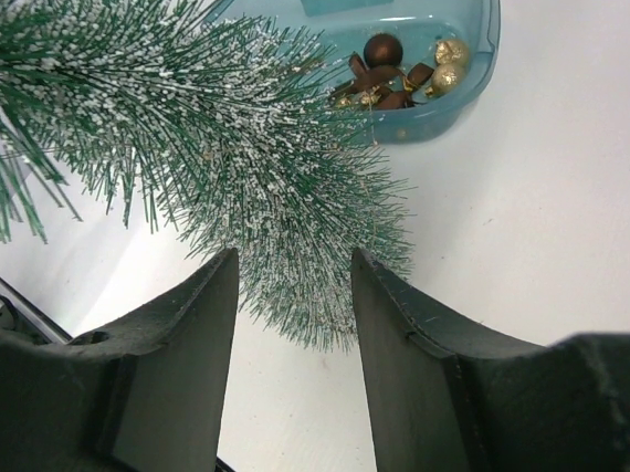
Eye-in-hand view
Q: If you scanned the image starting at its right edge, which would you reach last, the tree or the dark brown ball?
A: The tree
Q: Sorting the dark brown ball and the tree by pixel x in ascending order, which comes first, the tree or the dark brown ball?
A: The tree
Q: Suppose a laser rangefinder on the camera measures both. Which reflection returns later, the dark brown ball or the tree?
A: The dark brown ball
